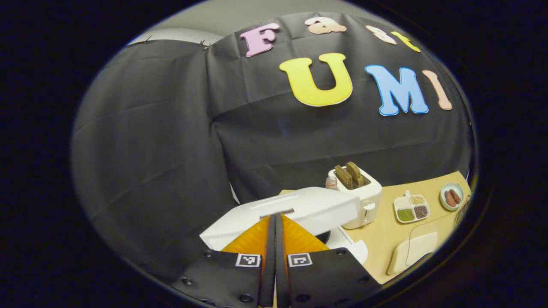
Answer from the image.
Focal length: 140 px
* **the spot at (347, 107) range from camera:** 57.4 cm
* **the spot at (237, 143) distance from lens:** 91.5 cm
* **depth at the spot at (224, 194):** 92.3 cm
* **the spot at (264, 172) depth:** 91.0 cm
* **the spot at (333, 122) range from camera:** 63.4 cm
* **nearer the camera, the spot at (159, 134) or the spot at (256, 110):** the spot at (159, 134)
